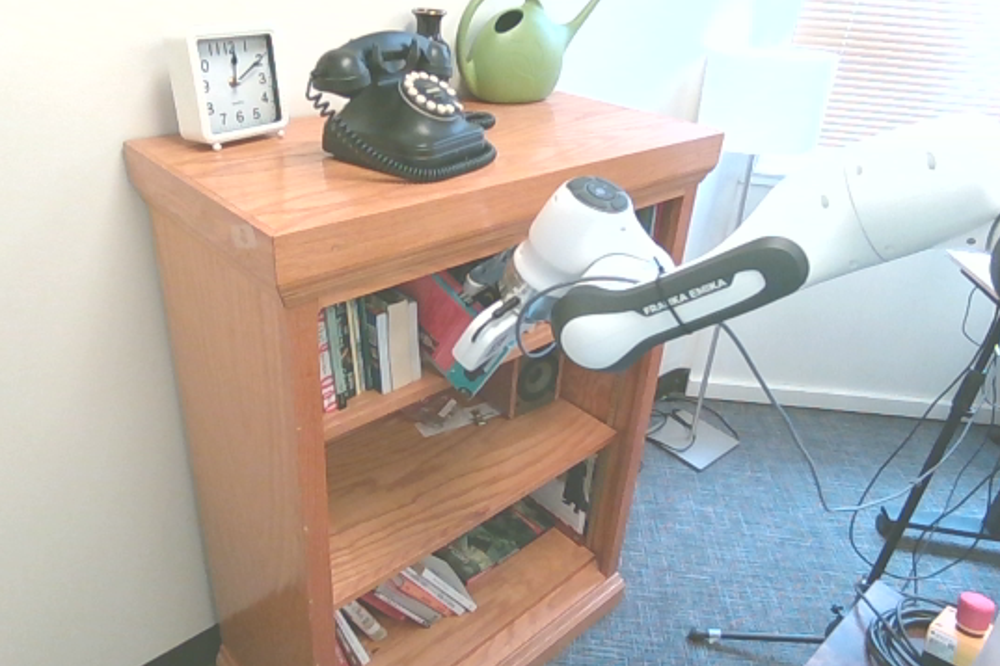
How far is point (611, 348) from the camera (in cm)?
75.2
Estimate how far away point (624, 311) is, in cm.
73.2
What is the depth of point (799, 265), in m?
0.65
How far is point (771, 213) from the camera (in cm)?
66.9
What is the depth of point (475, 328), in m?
0.88
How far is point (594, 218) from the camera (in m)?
0.79
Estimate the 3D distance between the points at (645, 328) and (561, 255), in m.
0.14
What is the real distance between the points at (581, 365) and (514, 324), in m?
0.14
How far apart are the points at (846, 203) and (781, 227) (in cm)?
5.3
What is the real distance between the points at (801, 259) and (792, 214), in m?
0.04
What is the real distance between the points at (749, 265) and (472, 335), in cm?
33.5
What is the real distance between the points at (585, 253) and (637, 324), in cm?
12.0
